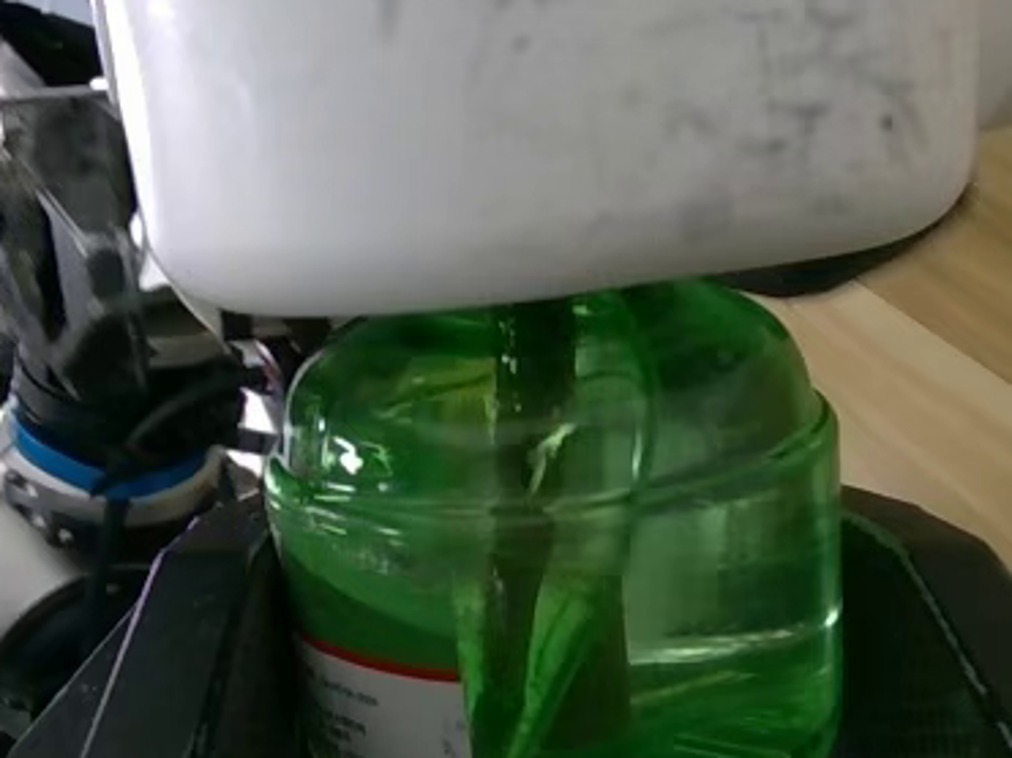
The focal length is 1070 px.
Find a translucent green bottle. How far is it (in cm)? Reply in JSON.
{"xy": [555, 516], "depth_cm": 6.8}
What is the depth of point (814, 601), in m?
0.07
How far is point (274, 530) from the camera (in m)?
0.08
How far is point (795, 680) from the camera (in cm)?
7.2
